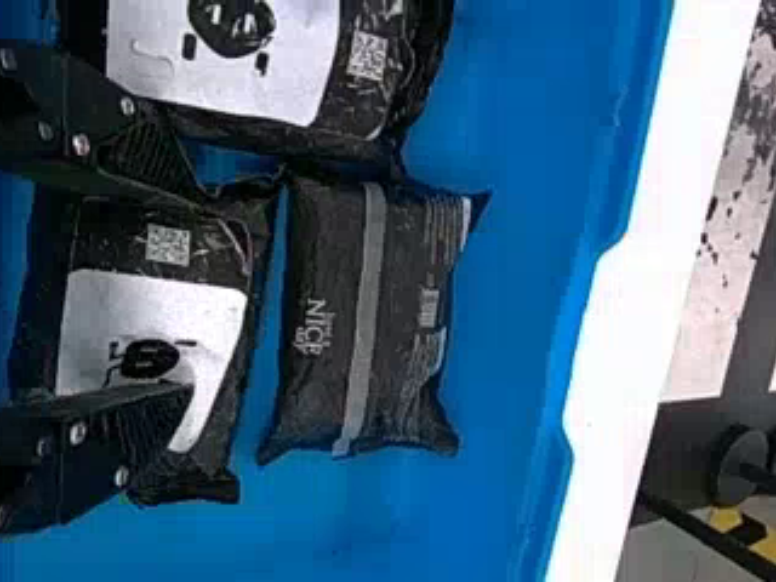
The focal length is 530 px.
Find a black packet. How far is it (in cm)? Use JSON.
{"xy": [377, 234], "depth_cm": 19.5}
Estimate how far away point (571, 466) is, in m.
0.22
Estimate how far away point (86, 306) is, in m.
0.15
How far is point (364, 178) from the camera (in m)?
0.20
